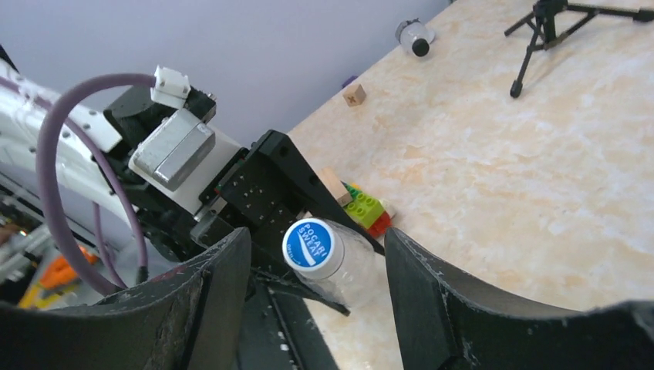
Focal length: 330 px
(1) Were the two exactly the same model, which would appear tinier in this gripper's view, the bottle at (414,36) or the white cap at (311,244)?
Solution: the bottle
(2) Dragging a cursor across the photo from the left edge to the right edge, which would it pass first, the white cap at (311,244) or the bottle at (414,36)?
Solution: the white cap
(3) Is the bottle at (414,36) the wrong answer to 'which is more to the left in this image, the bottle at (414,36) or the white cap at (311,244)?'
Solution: yes
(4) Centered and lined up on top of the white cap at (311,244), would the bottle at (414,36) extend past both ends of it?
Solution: yes
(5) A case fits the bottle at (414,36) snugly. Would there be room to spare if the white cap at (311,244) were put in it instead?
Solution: yes
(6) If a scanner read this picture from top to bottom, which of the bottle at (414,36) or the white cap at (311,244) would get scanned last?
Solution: the white cap
